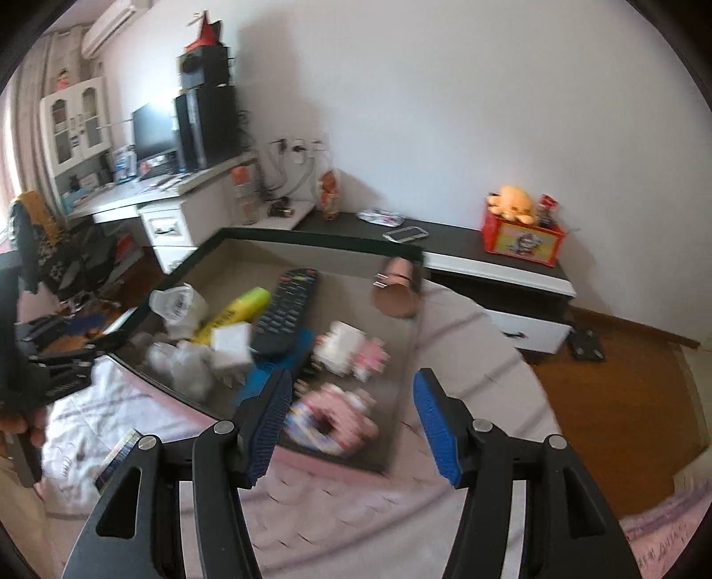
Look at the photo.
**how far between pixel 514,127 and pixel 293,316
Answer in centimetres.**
115.6

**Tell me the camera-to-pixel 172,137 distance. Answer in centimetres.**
100.1

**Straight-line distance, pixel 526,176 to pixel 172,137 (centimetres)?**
170.8

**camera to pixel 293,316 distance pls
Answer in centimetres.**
25.4

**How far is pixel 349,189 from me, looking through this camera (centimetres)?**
118.4

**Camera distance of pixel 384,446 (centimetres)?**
18.3

